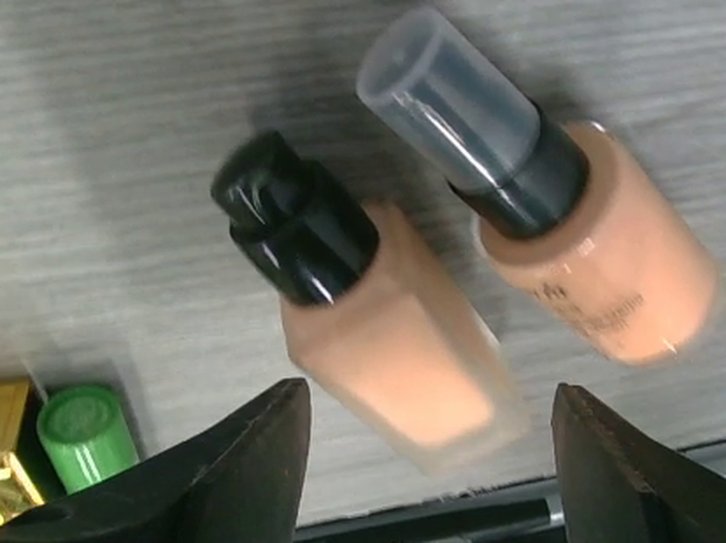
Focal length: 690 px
Question: Do you know how wide the beige foundation bottle near (x=581, y=232) is?
Answer: 0.032 m.

Question: How much distance separates the camera from the beige foundation bottle near (x=581, y=232)?
Answer: 0.131 m.

